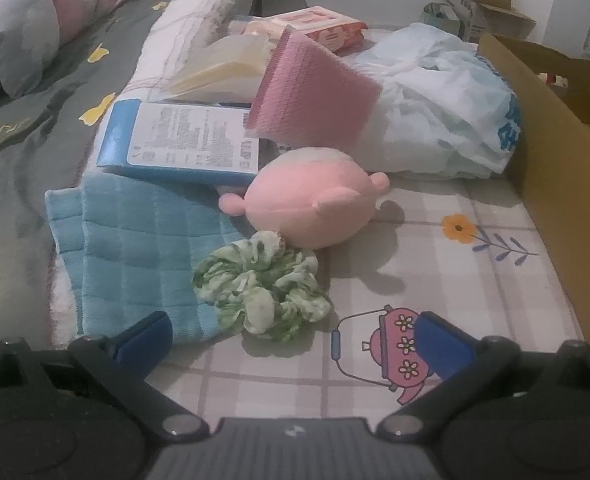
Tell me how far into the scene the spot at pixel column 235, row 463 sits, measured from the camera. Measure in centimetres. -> 5 cm.
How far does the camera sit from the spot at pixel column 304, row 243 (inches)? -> 11 in.
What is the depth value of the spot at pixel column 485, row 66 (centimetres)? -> 33 cm.
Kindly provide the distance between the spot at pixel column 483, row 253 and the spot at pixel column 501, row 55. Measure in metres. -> 0.24 m.
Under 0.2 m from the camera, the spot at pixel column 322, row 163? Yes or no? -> No.
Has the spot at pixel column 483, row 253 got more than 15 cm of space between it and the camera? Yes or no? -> Yes.
